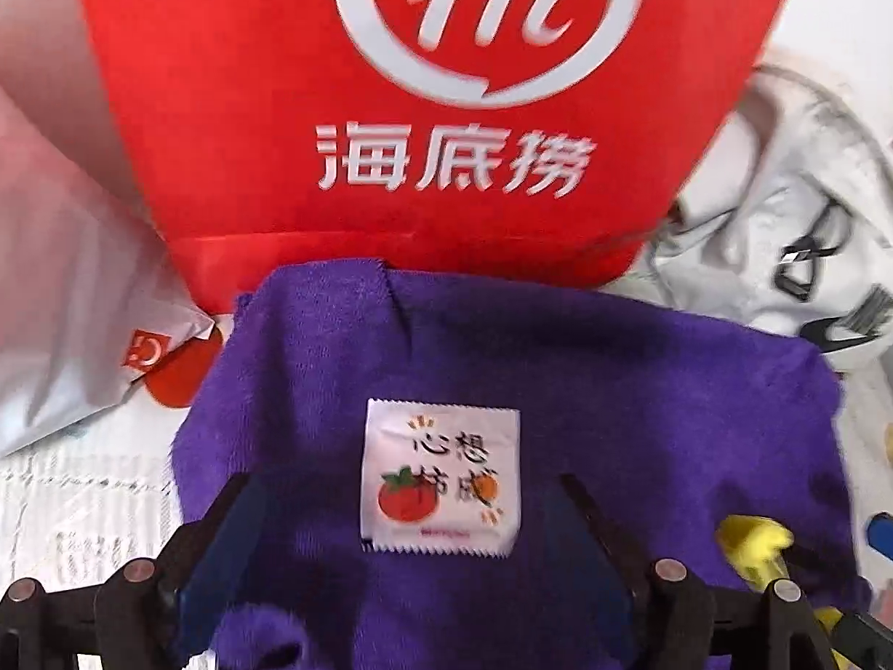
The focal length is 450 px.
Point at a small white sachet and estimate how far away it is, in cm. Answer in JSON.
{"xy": [441, 481], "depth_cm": 17.1}
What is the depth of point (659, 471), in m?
0.19
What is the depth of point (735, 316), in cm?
20.5
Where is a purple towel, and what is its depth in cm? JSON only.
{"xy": [483, 366], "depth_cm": 19.8}
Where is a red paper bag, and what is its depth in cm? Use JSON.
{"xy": [266, 76], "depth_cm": 10.2}
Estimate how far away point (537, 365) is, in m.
0.20
